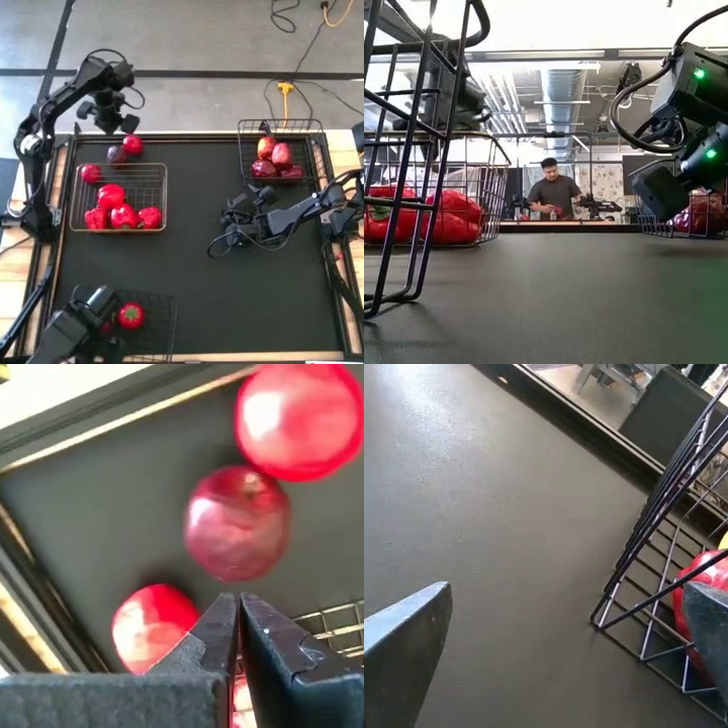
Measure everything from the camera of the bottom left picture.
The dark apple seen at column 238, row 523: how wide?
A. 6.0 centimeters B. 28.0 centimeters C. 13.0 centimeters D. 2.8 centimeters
A
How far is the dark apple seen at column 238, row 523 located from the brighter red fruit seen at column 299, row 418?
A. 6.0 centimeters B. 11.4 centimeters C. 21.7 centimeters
A
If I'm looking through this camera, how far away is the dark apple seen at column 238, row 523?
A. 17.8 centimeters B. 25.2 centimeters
A
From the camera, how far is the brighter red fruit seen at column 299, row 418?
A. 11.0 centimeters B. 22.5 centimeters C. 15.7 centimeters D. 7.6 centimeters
C
